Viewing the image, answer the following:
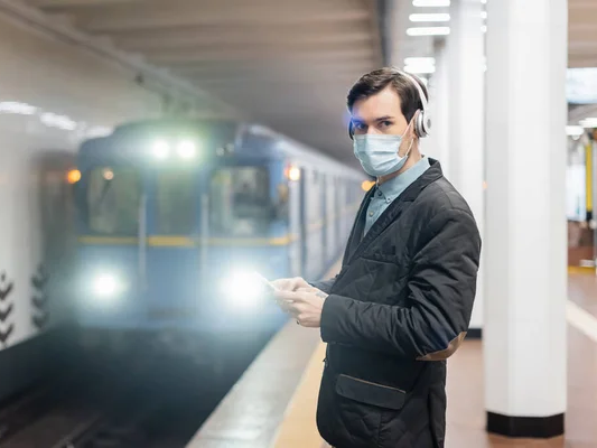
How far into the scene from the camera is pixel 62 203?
886cm

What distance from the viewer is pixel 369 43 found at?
10010 millimetres

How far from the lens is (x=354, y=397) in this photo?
1993 millimetres

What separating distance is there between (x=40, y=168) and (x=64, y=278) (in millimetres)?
1528

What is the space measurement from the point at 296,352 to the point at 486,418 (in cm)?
314

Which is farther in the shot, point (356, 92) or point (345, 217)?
point (345, 217)

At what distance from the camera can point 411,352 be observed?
6.17ft

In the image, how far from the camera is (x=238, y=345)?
7.65 metres

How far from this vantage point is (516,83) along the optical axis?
13.8ft

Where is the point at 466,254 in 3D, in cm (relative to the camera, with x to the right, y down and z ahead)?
(47, 9, 189)

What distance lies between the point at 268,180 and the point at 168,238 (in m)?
1.32

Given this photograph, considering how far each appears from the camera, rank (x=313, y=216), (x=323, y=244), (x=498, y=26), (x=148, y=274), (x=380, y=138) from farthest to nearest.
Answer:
(x=323, y=244) → (x=313, y=216) → (x=148, y=274) → (x=498, y=26) → (x=380, y=138)

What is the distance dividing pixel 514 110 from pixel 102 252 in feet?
16.9

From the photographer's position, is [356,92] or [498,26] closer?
[356,92]

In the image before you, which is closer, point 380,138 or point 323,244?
point 380,138

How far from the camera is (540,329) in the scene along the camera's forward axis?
4.22 m

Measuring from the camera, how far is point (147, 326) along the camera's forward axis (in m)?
7.54

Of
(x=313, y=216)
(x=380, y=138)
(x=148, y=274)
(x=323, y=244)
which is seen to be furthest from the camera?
(x=323, y=244)

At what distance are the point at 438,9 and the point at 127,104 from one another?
6.09 metres

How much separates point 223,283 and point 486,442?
390 cm

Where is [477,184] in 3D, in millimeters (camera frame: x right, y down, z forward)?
(1943, -431, 7309)

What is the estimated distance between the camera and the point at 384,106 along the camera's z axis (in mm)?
2028

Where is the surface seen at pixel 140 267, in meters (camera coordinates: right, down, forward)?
(-1.80, 0.49, 7.61)
